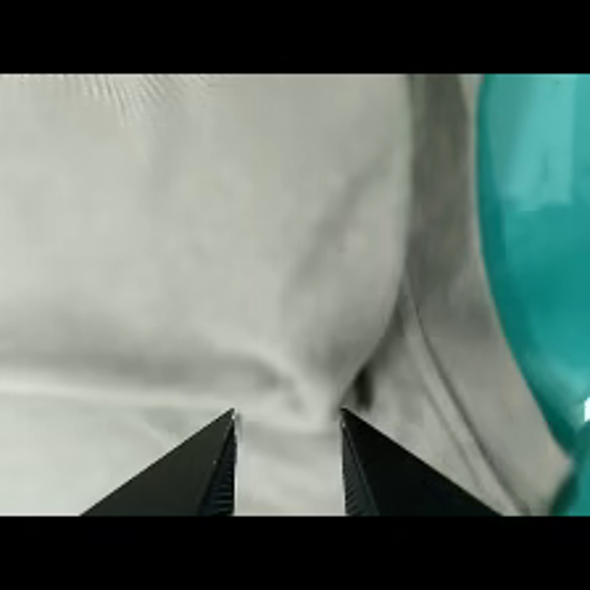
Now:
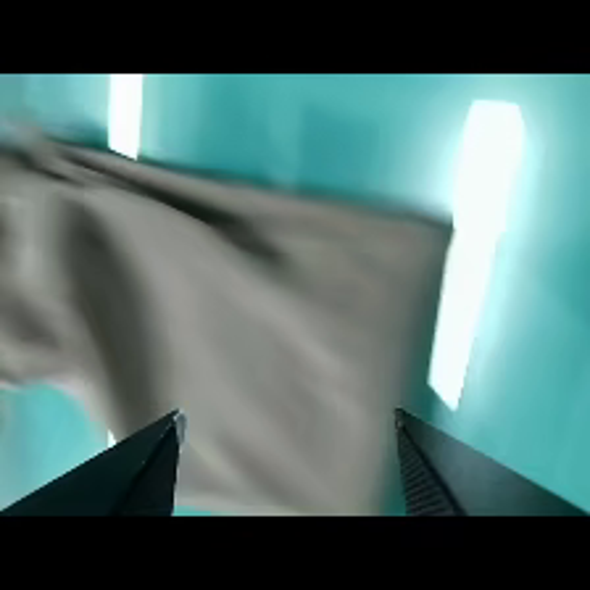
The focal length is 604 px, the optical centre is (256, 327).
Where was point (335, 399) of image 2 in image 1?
out of view
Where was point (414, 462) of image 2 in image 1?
on the gripper
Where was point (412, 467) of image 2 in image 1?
on the gripper
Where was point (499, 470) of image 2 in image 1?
on the gripper
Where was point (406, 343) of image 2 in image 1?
out of view
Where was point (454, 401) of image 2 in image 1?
out of view
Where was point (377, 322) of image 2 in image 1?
out of view
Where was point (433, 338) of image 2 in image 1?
out of view
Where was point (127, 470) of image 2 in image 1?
on the gripper
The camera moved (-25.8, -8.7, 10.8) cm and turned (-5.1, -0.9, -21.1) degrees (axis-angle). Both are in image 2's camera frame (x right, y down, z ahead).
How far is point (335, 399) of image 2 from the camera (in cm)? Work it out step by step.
Same point in image 1: out of view, so can't triangulate
Depth by eye ≈ 29.1 cm
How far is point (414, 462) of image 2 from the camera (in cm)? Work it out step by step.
Same point in image 1: it moves with the camera, so can't triangulate
Depth by eye ≈ 14.5 cm
